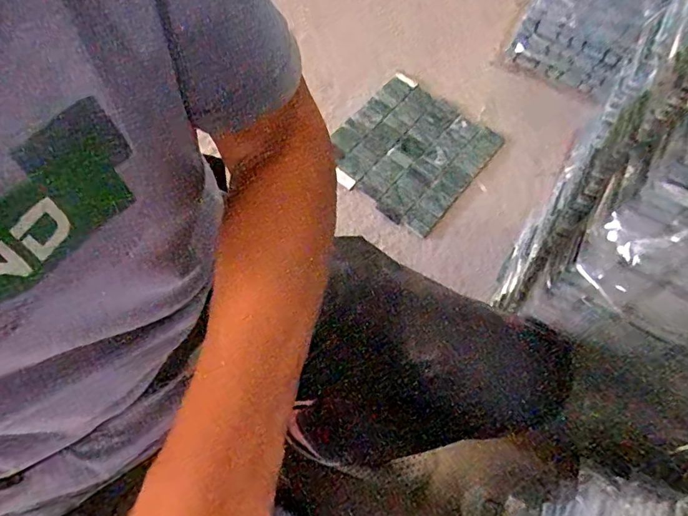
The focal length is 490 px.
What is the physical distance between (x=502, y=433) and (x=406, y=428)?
106mm

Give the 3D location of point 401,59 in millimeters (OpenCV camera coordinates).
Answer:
(138, -479, 1188)

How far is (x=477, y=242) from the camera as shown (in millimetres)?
1059

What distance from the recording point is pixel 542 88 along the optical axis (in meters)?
1.147

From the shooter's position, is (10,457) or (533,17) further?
(533,17)

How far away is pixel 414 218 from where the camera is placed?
3.245 feet

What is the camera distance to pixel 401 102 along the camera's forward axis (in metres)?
1.127

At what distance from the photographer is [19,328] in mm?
213

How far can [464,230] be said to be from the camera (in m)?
1.065

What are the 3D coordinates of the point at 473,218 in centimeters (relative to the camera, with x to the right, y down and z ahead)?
(27.8, -8.5, 105.6)

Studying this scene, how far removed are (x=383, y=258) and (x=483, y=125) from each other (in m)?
0.701

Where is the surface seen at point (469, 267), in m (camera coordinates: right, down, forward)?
(0.271, 0.021, 1.064)

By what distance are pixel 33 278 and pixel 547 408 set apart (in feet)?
1.437

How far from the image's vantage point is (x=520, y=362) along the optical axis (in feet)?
1.511

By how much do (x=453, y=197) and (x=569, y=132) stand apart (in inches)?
12.72

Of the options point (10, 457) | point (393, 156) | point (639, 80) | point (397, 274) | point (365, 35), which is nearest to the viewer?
point (10, 457)

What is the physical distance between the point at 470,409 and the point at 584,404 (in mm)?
115

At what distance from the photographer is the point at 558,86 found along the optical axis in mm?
1109

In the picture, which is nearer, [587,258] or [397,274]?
[587,258]

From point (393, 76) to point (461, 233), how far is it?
408 mm

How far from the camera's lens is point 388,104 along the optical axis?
1.130m

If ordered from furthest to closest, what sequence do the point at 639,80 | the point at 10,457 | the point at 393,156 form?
the point at 393,156 > the point at 639,80 > the point at 10,457

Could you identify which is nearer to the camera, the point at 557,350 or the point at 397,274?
the point at 557,350
